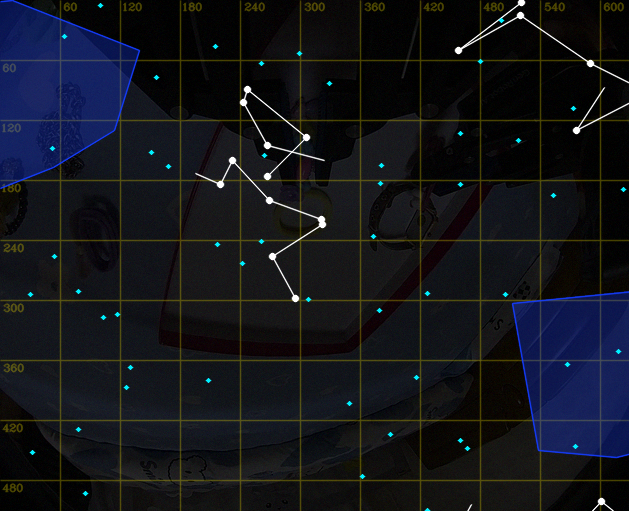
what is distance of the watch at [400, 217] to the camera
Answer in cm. The distance between the lens and the watch at [400, 217] is 19.7 centimetres.
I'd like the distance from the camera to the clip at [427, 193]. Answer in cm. The clip at [427, 193] has a depth from the camera of 15.9 centimetres.
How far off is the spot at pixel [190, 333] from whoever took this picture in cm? The spot at pixel [190, 333] is at a depth of 17.5 centimetres.
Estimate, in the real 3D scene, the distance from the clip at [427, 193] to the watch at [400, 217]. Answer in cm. As the crow flies, the clip at [427, 193] to the watch at [400, 217] is 4.1 centimetres.
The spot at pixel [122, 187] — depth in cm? In camera coordinates, the spot at pixel [122, 187] has a depth of 10.8 centimetres.
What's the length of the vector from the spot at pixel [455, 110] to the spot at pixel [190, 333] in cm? A string stretched from the spot at pixel [455, 110] to the spot at pixel [190, 333] would measure 28.4 centimetres.
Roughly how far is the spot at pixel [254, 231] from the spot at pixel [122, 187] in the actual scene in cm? The segment joining the spot at pixel [254, 231] and the spot at pixel [122, 187] has a length of 9.1 centimetres.
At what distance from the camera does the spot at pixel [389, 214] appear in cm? The camera sees the spot at pixel [389, 214] at a depth of 19.0 centimetres.
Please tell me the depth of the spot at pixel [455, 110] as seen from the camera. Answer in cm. The spot at pixel [455, 110] lies at roughly 14.8 centimetres from the camera.
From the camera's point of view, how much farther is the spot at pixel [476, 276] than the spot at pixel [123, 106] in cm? With the spot at pixel [123, 106] set to zero depth, the spot at pixel [476, 276] sits at 27.6 centimetres.
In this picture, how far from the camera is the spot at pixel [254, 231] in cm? The distance from the camera to the spot at pixel [254, 231] comes out to 15.6 centimetres.
